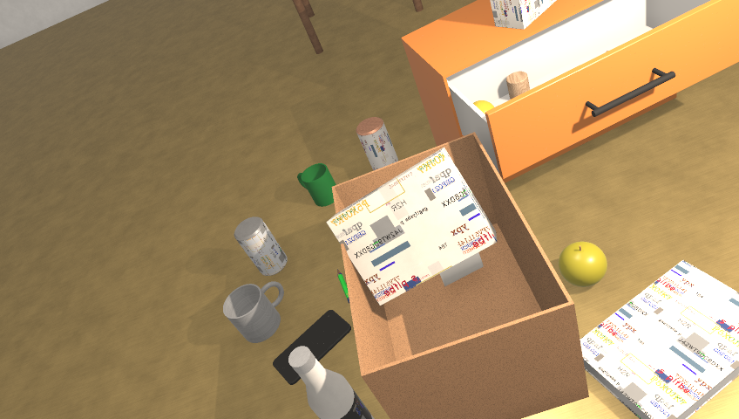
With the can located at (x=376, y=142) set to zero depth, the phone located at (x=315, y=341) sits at -242 mm.
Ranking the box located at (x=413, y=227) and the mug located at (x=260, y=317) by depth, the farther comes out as the mug.
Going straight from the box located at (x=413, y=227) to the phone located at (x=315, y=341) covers 325 mm.
